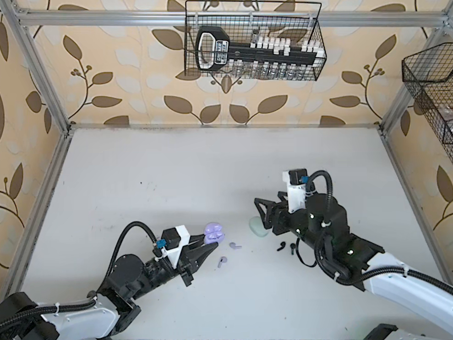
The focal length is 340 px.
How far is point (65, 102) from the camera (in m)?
1.19
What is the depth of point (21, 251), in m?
0.98
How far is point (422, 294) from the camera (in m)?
0.50
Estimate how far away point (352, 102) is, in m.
1.18
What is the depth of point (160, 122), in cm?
124.9
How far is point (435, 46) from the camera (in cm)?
83.2
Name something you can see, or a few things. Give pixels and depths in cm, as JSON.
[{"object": "black tool in basket", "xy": [215, 51], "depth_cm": 85.4}]
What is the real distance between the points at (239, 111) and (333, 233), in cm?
69.9
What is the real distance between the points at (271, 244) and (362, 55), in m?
0.65
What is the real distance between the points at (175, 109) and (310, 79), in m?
0.50
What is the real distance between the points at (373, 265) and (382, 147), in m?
0.72
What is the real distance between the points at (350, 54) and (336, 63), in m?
0.05
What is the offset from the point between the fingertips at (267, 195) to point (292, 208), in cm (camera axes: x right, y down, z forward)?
3.6, 1.7, -9.6
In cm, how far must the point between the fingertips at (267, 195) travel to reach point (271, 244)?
20.0
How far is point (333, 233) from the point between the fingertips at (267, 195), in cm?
23.0
